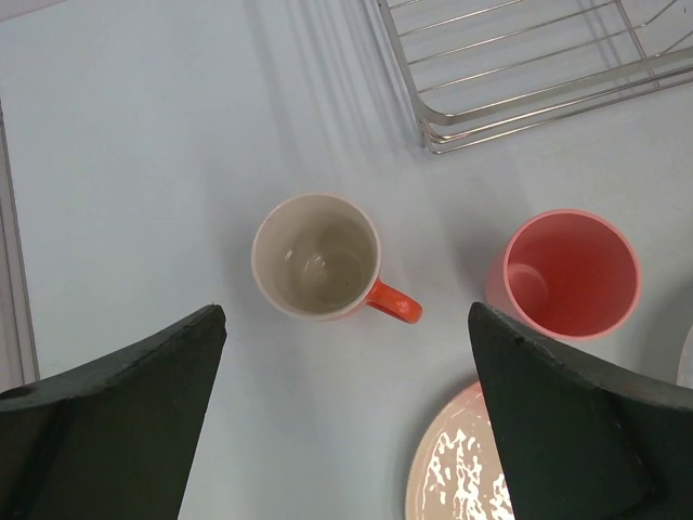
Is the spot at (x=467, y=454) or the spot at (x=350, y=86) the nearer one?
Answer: The spot at (x=467, y=454)
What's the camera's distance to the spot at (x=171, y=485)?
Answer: 10.6cm
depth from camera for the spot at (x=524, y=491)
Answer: 10.3cm
